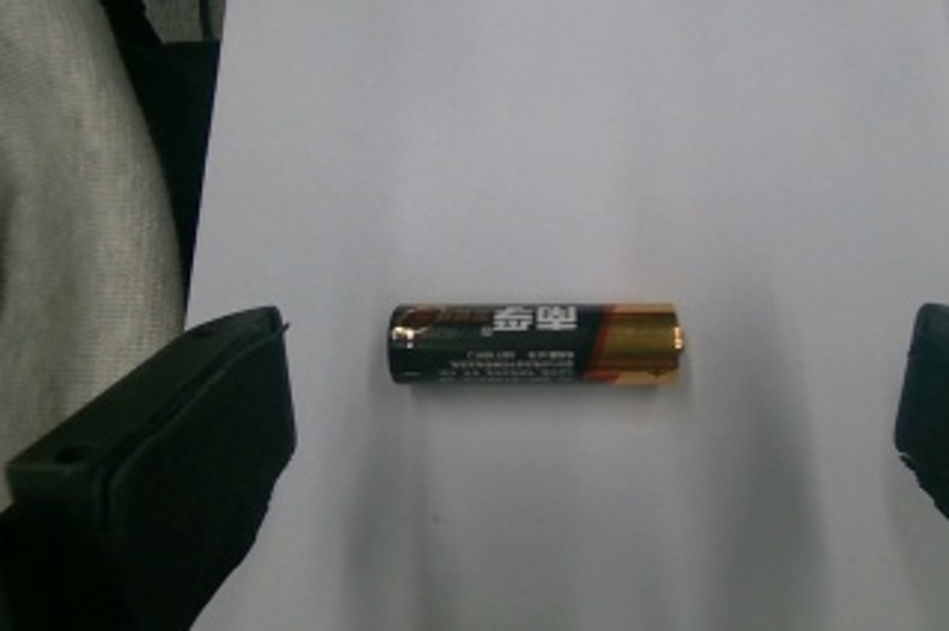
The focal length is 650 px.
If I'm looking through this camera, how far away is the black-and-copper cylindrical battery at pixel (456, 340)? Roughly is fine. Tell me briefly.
It's about 11 centimeters away.
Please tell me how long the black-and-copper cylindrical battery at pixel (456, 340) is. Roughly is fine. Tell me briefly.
5 centimeters or so.
